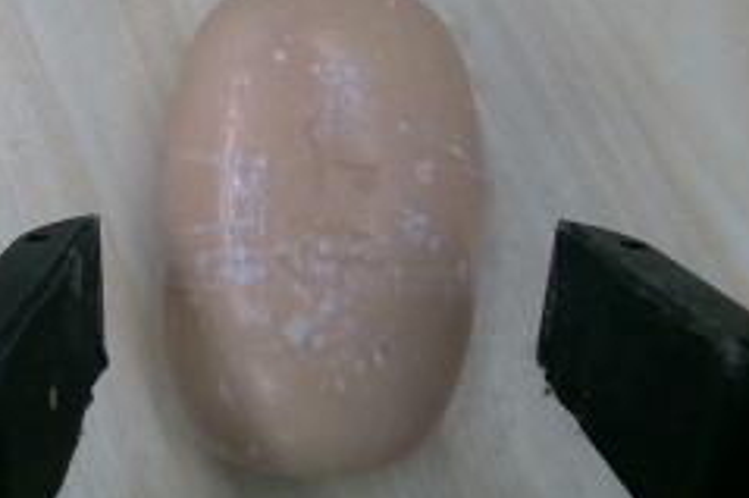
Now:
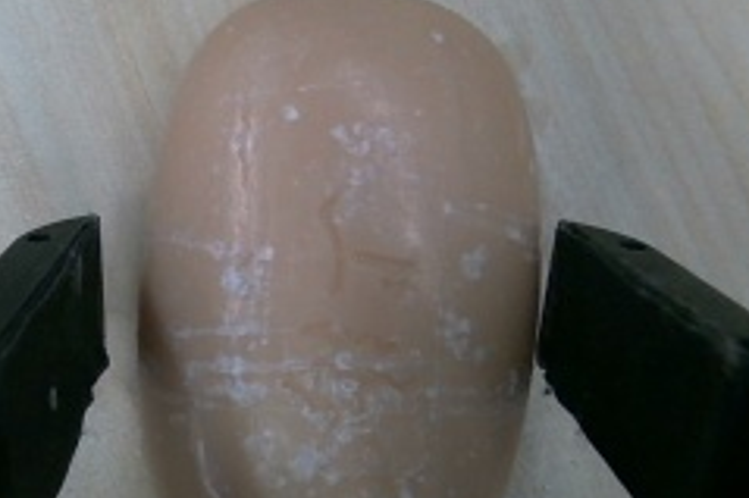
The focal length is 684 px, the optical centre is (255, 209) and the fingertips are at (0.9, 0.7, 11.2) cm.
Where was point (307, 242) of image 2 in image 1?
[294, 152]
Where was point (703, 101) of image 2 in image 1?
[610, 71]
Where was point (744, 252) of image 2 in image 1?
[653, 192]
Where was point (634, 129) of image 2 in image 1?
[556, 93]
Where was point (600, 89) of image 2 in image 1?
[526, 61]
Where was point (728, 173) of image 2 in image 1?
[635, 128]
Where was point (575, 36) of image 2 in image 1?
[504, 20]
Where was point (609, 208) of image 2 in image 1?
[541, 157]
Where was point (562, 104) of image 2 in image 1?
[497, 73]
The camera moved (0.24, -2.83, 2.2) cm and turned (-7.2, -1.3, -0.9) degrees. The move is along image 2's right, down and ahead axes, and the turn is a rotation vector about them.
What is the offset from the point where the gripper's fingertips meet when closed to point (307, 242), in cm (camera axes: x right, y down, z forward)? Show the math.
Same point in image 1: (294, 152)
Lens distortion: small
With the camera's turn undone = (294, 152) rotated by (7.2, 1.3, 0.9) degrees = (312, 65)
Parallax in y = 65 - 242 = -177 px
Pixels from centre = 65 - 209 = -144 px
Depth = (focal length * move down - pixels from centre * move ahead) / parallax = (684 * (-2.83) - (-144) * 2.2) / (-177) = (-1935.72 - (-316.8)) / (-177) = -1618.92 / (-177) = 9.1 cm
Right of the camera = (x - centre x) * depth / focal length = (307 - 255) * 9.1 / 684 = 0.7 cm
Down from the camera = (y - centre y) * depth / focal length = (242 - 209) * 9.1 / 684 = 0.4 cm
Offset = (right, down, depth) - fingertips = (0.7, 0.4, 9.1) - (0.9, 0.7, 11.2) = (-0.2, -0.3, -2.1) cm
Between the fingers? yes
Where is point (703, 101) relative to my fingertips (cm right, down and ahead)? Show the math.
Same point in image 1: (610, 71)
Lens distortion: small
With the camera's turn undone = (610, 71) rotated by (7.2, 1.3, 0.9) degrees = (645, -18)
Parallax in y = -18 - 101 = -119 px
Pixels from centre = -18 - 209 = -227 px
Depth = (focal length * move down - pixels from centre * move ahead) / parallax = (684 * (-2.83) - (-227) * 2.2) / (-119) = (-1935.72 - (-499.4)) / (-119) = -1436.32 / (-119) = 12.1 cm
Right of the camera = (x - centre x) * depth / focal length = (703 - 255) * 12.1 / 684 = 7.9 cm
Down from the camera = (y - centre y) * depth / focal length = (101 - 209) * 12.1 / 684 = -1.9 cm
Offset = (right, down, depth) - fingertips = (7.9, -1.9, 12.1) - (0.9, 0.7, 11.2) = (7.0, -2.6, 0.9) cm
Between the fingers? no
